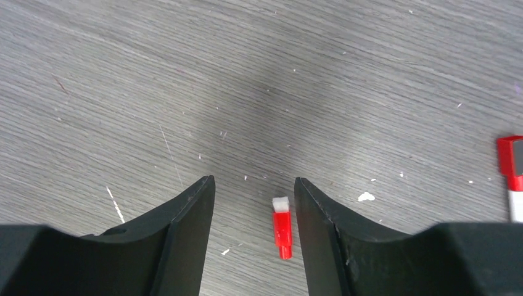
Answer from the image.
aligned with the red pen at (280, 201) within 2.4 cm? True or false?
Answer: False
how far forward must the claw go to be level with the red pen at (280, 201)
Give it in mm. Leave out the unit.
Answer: 5
